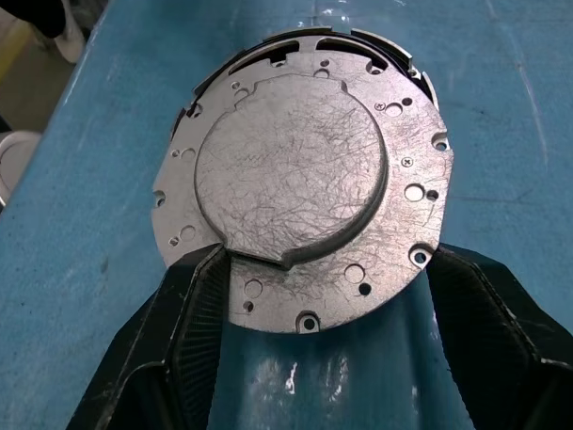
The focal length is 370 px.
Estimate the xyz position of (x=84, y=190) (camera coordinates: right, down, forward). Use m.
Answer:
(-0.085, -0.010, 0.156)

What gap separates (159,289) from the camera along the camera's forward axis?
0.241 ft

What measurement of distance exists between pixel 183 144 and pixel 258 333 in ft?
0.216

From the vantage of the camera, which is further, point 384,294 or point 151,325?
point 384,294

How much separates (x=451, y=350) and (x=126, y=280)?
10.8 cm

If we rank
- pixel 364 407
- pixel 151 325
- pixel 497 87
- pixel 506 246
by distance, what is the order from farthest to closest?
pixel 497 87 > pixel 506 246 > pixel 364 407 > pixel 151 325

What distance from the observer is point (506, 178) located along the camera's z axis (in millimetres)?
153

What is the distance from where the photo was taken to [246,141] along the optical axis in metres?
0.108

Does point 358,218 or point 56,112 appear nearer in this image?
point 358,218

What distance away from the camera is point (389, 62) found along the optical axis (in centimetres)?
11.8

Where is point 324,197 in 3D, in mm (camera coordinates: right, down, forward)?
(10, -4, 96)

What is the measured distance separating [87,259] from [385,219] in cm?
11.1

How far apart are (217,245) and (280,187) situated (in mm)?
22

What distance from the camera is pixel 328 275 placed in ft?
0.301

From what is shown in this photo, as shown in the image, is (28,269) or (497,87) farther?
(497,87)

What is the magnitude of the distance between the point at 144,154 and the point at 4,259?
0.067 m

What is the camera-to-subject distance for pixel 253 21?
20.9 centimetres

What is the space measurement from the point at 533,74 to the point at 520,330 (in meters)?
0.172

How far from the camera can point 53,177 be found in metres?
0.160

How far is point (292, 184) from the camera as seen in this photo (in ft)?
0.326

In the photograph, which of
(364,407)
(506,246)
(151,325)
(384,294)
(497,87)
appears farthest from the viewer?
(497,87)

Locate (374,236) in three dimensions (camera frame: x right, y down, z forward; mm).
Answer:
(22, 6, 93)

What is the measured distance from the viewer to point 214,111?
12.0cm
